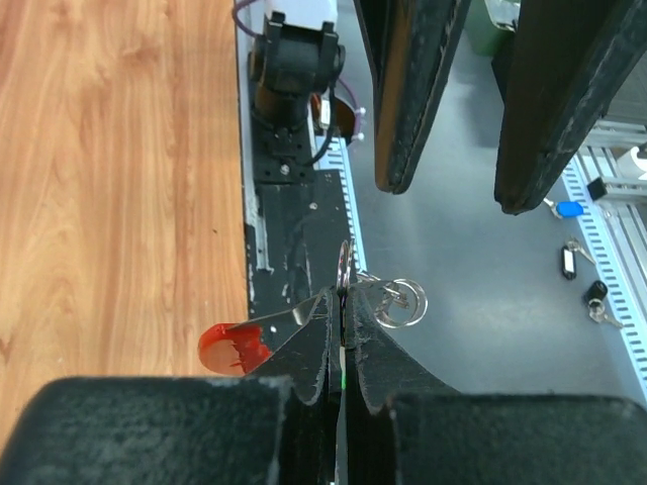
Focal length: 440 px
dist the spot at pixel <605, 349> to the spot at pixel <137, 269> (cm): 54.8
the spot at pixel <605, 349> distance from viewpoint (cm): 52.2
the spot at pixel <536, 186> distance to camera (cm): 9.6
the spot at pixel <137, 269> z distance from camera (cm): 43.0
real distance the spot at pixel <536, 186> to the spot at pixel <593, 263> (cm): 58.0
